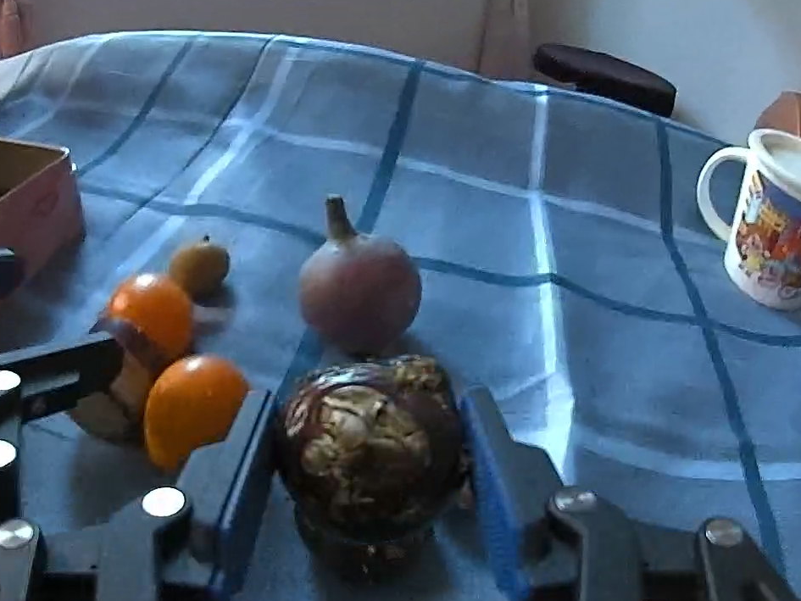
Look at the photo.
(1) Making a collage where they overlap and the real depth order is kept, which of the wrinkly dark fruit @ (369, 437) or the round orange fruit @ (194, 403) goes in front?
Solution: The wrinkly dark fruit.
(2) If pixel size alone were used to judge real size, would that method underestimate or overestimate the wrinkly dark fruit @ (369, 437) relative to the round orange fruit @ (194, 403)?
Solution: Overestimate.
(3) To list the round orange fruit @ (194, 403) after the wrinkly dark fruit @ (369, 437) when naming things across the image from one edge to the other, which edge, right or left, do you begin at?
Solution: Right.
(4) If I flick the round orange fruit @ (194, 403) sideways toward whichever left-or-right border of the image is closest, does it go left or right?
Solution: Left.
